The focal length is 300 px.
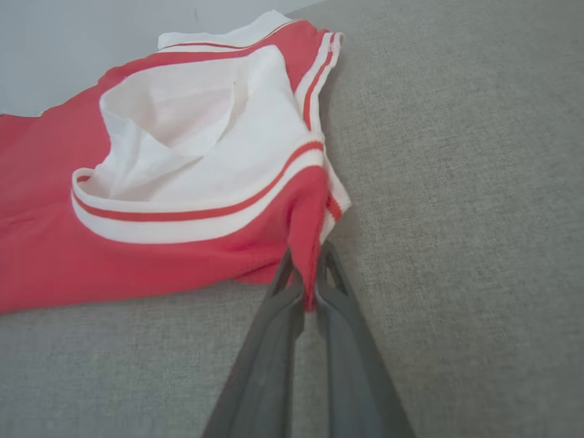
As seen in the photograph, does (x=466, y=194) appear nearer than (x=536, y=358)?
No

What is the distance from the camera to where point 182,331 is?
0.128 meters

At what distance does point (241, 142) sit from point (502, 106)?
131mm

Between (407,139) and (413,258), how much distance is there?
64 millimetres

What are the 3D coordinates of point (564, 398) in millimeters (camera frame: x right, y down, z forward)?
(77, 51, 71)

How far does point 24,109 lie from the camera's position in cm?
60.5

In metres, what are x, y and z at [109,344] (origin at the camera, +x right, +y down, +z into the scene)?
(-0.083, 0.057, 0.138)

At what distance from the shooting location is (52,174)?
0.713 feet

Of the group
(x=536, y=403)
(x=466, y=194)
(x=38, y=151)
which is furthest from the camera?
(x=38, y=151)

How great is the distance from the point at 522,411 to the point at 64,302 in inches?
8.02

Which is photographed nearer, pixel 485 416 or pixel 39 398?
pixel 485 416

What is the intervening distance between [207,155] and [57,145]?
14.8cm

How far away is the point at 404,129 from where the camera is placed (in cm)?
14.7

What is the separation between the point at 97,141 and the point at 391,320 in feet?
0.737

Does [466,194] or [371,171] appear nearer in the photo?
[466,194]

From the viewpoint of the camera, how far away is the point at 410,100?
0.522 ft

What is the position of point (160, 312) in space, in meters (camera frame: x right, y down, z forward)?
(-0.059, 0.042, 0.137)

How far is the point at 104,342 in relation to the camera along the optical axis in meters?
0.139

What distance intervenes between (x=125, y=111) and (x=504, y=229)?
0.695ft

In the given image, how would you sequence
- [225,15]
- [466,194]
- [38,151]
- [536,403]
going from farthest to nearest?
[225,15] > [38,151] > [466,194] > [536,403]

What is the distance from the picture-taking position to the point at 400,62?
184 millimetres

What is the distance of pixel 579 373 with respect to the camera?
7.2 centimetres

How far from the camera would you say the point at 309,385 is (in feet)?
0.318
